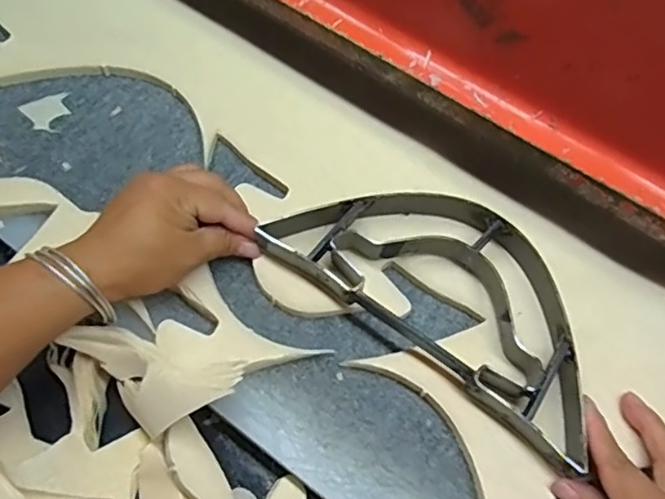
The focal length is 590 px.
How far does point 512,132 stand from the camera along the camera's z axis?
390 millimetres

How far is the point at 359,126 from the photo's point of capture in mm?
487

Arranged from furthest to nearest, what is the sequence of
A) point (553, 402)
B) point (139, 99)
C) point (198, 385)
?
point (139, 99)
point (553, 402)
point (198, 385)

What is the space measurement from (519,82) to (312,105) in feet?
0.60

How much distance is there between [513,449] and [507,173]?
0.625ft

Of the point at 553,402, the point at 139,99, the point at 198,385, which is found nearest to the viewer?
the point at 198,385

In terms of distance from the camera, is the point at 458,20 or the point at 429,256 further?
the point at 429,256

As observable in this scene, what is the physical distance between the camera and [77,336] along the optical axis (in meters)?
0.39

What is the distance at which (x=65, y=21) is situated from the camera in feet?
1.79

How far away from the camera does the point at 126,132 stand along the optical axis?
0.49 m

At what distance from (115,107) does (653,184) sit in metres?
0.42

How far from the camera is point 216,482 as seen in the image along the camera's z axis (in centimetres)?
38.6

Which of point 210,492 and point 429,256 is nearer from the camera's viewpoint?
point 210,492

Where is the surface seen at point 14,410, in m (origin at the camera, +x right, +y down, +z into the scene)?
(-0.215, 0.109, 0.414)

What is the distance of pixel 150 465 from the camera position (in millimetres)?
401

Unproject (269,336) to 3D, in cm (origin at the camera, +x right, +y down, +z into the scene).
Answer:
(-4.4, 6.2, 42.7)

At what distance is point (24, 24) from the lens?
544mm

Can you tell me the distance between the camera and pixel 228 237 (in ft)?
1.39

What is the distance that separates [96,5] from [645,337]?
0.54 m

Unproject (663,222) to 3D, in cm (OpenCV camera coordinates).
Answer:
(21.1, -1.7, 36.9)

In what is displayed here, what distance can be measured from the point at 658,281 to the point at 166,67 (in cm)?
44.4

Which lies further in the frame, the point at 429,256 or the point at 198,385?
the point at 429,256

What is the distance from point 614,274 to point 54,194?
42.0cm
